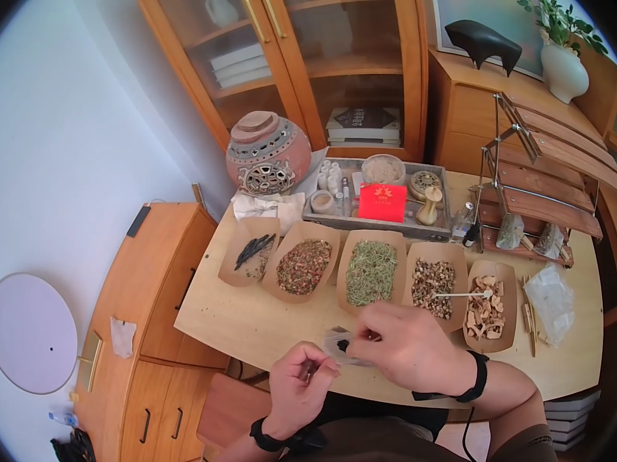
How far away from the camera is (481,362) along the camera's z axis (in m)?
0.19

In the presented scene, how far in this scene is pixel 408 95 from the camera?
558 millimetres

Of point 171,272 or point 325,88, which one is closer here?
point 171,272

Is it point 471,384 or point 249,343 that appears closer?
point 471,384

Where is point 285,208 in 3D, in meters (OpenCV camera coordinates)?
(-0.052, -0.052, 0.544)

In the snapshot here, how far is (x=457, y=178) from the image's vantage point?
1.670ft

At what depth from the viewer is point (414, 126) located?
2.062 feet

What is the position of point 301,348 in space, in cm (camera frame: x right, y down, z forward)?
(-0.7, 14.0, 25.9)

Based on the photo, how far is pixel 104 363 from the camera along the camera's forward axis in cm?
52.8

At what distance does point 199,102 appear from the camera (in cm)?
71.3

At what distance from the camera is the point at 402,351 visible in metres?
0.19

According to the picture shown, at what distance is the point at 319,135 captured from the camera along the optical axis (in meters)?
0.76

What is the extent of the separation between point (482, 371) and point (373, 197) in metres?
0.37

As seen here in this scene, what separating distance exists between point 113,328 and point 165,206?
1.776 feet

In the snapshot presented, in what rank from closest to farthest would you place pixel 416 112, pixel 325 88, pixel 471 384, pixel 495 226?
pixel 471 384 → pixel 495 226 → pixel 416 112 → pixel 325 88

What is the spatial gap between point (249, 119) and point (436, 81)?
54.9 cm

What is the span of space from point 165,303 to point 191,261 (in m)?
0.19

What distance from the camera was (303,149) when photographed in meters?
0.52

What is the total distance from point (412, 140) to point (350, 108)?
1.033 ft

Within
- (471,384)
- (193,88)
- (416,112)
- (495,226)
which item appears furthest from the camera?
(193,88)

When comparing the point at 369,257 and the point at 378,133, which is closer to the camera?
the point at 369,257

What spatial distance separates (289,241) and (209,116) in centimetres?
62.4

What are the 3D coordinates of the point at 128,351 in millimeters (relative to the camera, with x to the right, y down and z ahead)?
(-599, 399, 543)
